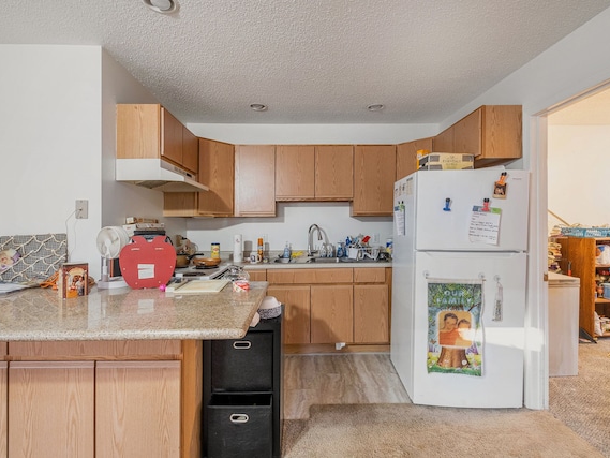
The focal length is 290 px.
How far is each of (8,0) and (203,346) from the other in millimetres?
1952

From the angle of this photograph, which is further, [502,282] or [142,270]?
[502,282]

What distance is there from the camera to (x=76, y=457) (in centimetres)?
115

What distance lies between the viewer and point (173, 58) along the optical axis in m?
1.95

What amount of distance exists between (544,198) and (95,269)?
2941mm

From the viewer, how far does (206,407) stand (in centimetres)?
138

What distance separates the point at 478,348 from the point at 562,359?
1.07 metres

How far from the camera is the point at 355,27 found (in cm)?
160

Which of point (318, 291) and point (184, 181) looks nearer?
point (184, 181)

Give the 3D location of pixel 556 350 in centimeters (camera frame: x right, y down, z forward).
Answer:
(203, 97, 225)

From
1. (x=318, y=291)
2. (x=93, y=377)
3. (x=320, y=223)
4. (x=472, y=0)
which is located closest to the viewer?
(x=93, y=377)

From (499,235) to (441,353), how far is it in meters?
0.85

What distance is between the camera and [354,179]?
116 inches

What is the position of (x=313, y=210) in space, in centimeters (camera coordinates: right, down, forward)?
(10, -21, 325)

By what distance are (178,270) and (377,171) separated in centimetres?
212

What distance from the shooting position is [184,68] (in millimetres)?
2068

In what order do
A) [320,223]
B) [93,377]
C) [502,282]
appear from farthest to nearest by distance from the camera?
[320,223], [502,282], [93,377]

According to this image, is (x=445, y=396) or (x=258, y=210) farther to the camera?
(x=258, y=210)

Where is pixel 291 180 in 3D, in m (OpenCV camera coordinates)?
(-0.14, -0.50, 2.95)

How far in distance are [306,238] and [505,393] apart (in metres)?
2.15

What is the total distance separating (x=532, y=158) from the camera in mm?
1879

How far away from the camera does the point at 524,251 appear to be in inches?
72.1

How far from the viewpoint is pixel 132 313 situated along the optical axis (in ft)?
3.67
